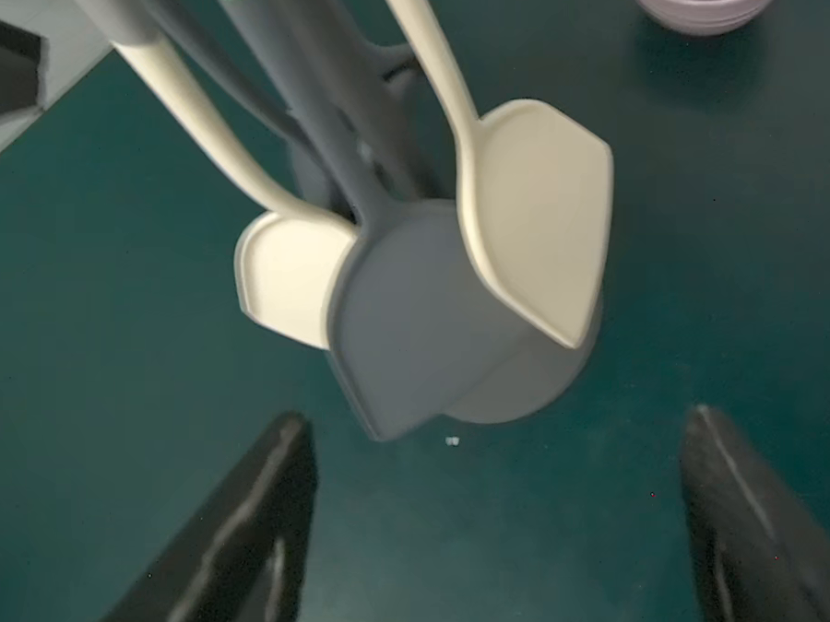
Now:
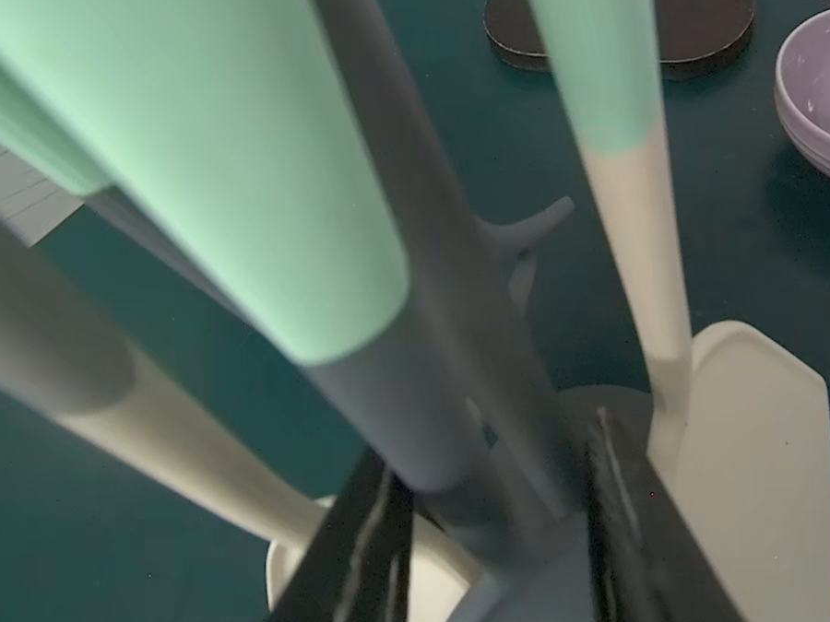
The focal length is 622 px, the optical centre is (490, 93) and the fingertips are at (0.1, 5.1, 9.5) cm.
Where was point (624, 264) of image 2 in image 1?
[395, 5]
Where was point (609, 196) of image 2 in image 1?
out of view
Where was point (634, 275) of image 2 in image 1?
[404, 20]
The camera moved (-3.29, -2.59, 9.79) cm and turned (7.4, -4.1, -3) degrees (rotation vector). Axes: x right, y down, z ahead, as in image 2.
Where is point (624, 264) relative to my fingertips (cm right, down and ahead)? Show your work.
Match in image 1: (395, 5)
Lens distortion: small, but non-square pixels can throw off triangulation
Depth by eye: about 9.3 cm
Right of the camera = (x - centre x) * depth / focal length = (624 - 490) * 9.3 / 622 = 2.0 cm
Down from the camera = (y - centre y) * depth / focal length = (264 - 93) * 9.3 / 622 = 2.6 cm
From the fingertips = (right, down, depth) - fingertips = (2.0, 2.6, 9.3) - (0.1, 5.1, 9.5) = (1.9, -2.5, -0.2) cm
Is that point where the fingertips would close? no
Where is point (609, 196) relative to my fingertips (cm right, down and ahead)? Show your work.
Match in image 1: out of view, so can't triangulate
Depth by eye: about 8.3 cm
Right of the camera = (x - centre x) * depth / focal length = (609 - 490) * 8.3 / 622 = 1.6 cm
Down from the camera = (y - centre y) * depth / focal length = (196 - 93) * 8.3 / 622 = 1.4 cm
From the fingertips = (right, down, depth) - fingertips = (1.6, 1.4, 8.3) - (0.1, 5.1, 9.5) = (1.5, -3.7, -1.2) cm
Is that point where the fingertips would close? no
